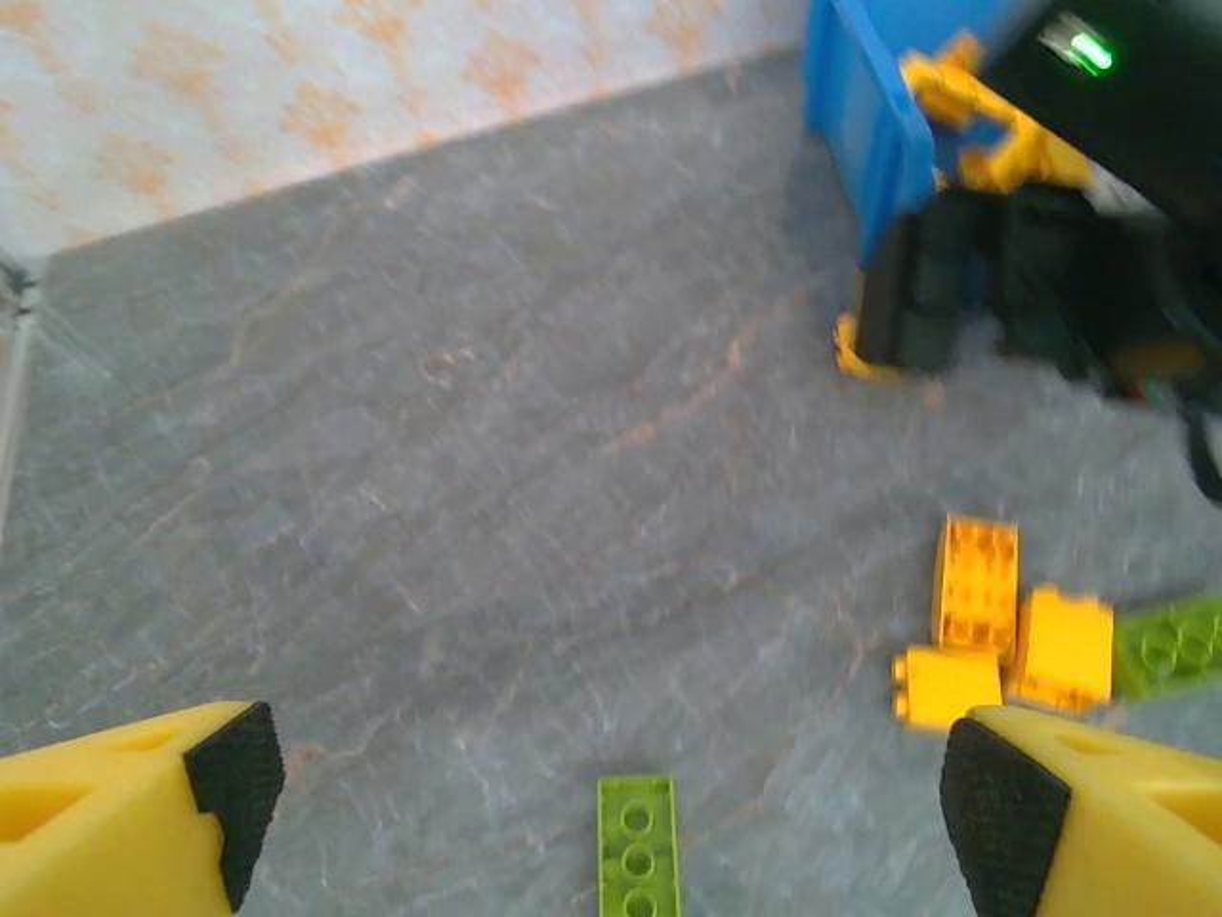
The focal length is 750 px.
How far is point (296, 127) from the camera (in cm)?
56.0
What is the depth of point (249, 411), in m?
0.470
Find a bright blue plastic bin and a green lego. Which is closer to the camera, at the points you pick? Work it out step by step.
Bright blue plastic bin: pixel (875, 132), depth: about 41.4 cm
Green lego: pixel (638, 839), depth: about 30.7 cm
Compare the depths: 30.7 < 41.4
Closer: green lego
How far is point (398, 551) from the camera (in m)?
0.408
